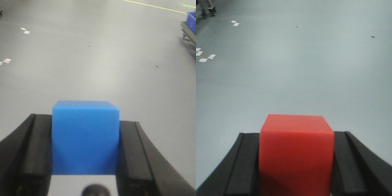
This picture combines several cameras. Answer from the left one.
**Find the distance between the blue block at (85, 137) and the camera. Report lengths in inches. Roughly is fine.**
5 in

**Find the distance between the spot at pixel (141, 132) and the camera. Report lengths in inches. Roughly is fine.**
5 in

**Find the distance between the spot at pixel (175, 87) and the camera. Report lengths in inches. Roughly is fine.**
73 in

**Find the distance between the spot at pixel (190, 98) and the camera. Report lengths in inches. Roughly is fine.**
70 in

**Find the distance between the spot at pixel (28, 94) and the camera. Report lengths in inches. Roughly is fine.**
55 in

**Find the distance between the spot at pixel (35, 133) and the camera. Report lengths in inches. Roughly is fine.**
4 in

